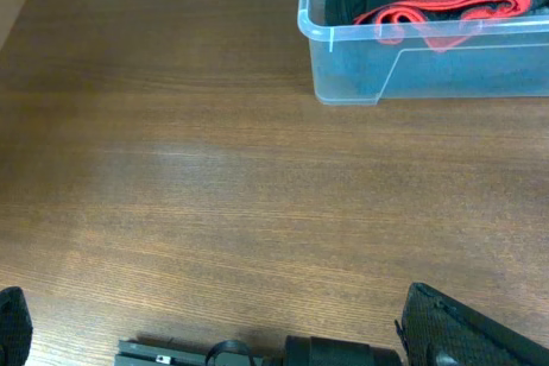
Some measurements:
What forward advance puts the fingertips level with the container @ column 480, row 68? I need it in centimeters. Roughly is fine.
32 centimeters
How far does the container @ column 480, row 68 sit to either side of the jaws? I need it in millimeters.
264 millimeters to the right
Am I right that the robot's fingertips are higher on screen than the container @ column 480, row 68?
no
